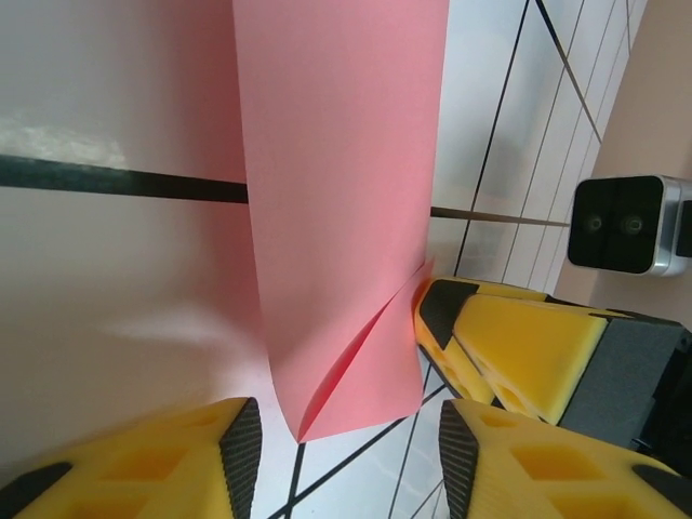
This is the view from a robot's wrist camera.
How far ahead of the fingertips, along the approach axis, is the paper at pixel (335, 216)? Approximately 1.4 in.
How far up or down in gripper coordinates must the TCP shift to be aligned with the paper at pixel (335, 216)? 1.3 in up.
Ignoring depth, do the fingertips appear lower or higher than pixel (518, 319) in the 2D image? Lower.
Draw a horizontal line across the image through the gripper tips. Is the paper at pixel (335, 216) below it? No.
